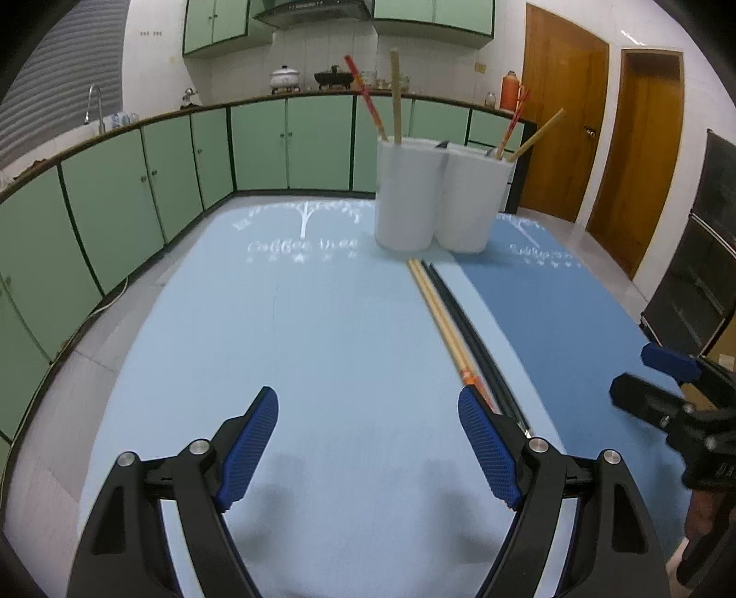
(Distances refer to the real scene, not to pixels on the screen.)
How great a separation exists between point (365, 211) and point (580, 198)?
2.759 meters

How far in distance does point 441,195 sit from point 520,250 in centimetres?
15.7

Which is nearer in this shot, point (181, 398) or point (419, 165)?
point (181, 398)

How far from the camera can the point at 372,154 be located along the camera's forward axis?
1.654m

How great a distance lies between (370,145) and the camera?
1.608 m

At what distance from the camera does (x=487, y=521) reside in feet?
0.370

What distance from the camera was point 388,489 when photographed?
0.130 metres

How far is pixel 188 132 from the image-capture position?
3.841ft

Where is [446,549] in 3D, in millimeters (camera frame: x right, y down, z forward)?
(40, 122, 102)

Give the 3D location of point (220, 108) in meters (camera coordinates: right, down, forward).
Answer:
(-1.033, -1.426, 1.376)

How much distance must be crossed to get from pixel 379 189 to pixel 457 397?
0.220 m

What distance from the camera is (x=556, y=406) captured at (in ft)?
0.556

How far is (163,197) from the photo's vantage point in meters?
1.134

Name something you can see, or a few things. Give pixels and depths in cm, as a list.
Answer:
- light blue mat (276, 345): 20.2 cm

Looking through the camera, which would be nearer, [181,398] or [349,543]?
[349,543]

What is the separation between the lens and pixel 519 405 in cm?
17.1

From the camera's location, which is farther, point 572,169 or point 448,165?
point 572,169

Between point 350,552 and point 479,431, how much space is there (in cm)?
9.0
